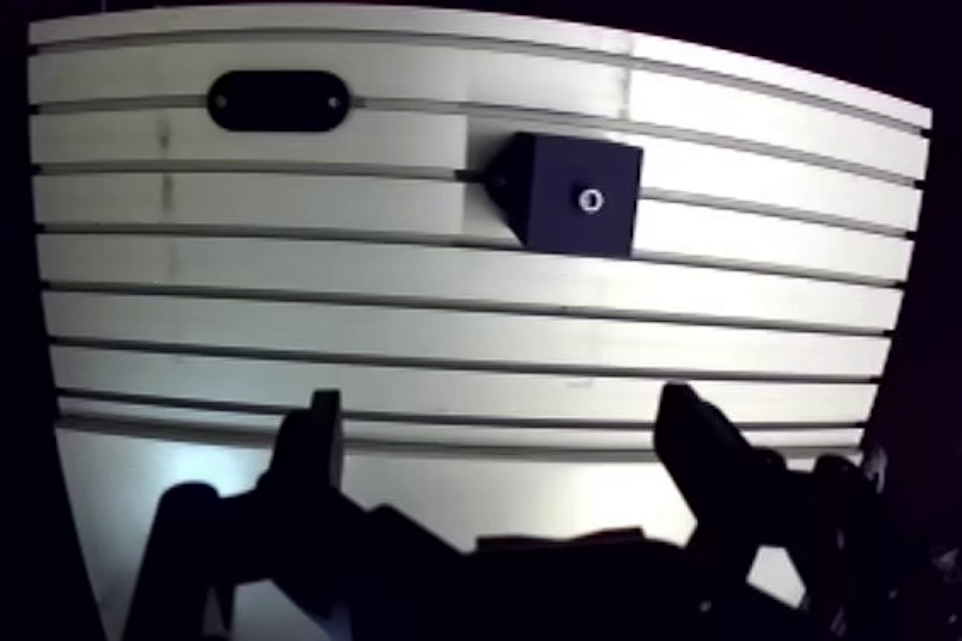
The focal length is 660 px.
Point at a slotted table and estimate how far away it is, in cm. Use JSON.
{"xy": [348, 324], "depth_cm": 51.4}
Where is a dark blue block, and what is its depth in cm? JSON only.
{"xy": [572, 193], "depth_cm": 40.4}
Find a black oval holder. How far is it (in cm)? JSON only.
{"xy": [277, 101], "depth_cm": 44.3}
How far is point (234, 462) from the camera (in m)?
0.544
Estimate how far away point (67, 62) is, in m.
0.442
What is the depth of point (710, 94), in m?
0.442
